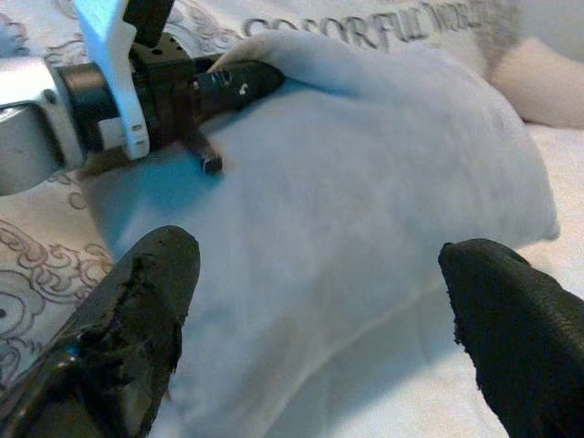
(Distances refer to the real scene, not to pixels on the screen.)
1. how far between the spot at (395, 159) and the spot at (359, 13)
Roughly 39.3cm in a straight line.
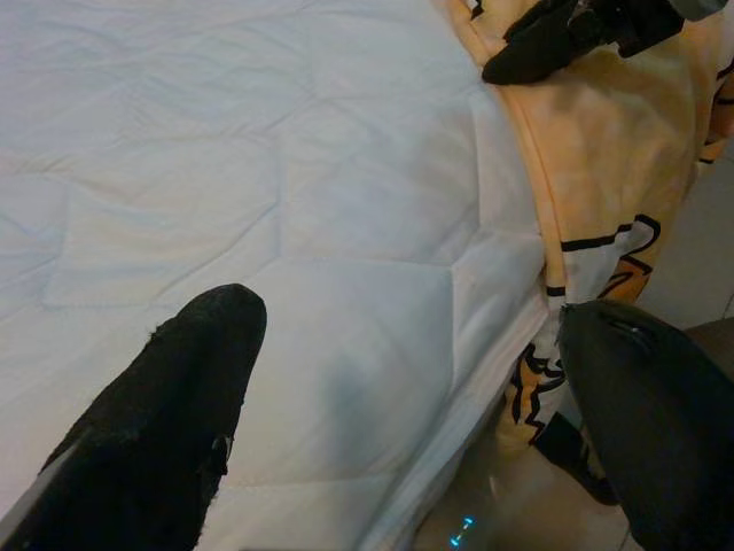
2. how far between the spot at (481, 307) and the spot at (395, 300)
Roughly 5.1cm in a straight line.
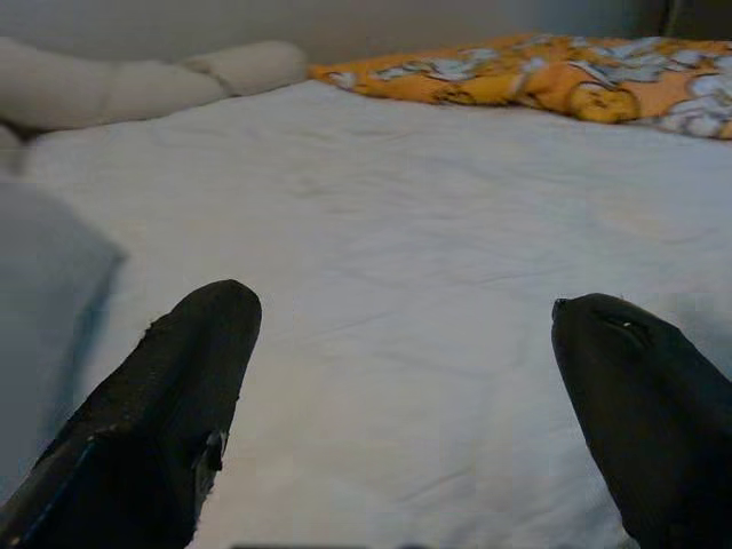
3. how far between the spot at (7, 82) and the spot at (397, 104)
Roughly 77.3cm in a straight line.
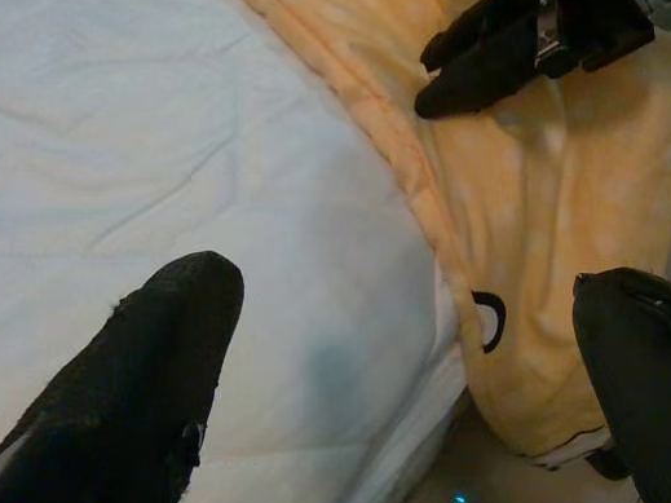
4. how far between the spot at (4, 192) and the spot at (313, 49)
Roughly 15.4cm in a straight line.
